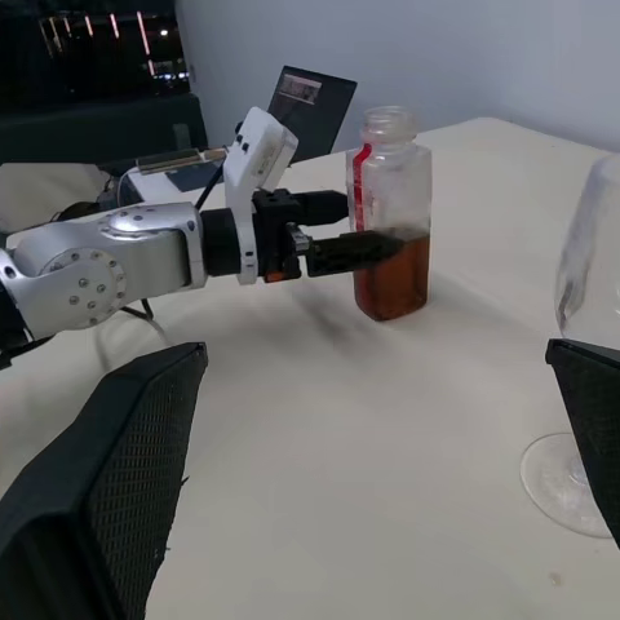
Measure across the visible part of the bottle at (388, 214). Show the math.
Physical size ≈ 15.5 cm
Endpoints: (388, 106), (388, 319)
Apparent size = 319 - 106 = 213 px
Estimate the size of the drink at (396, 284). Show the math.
Physical size ≈ 6.2 cm
Endpoints: (359, 307), (428, 266)
Apparent size = √((428 - 359)² + (307 - 266)²) = 80 px
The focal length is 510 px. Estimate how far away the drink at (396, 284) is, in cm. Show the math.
Distance = focal length × physical size / apparent size = 510 × 6.2 / 80 = 39.5 cm
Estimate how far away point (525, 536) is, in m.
0.245
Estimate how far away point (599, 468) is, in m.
0.084
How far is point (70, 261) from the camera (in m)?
0.288
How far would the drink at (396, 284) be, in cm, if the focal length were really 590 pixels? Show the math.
Distance = focal length × physical size / apparent size = 590 × 6.2 / 80 = 45.7 cm
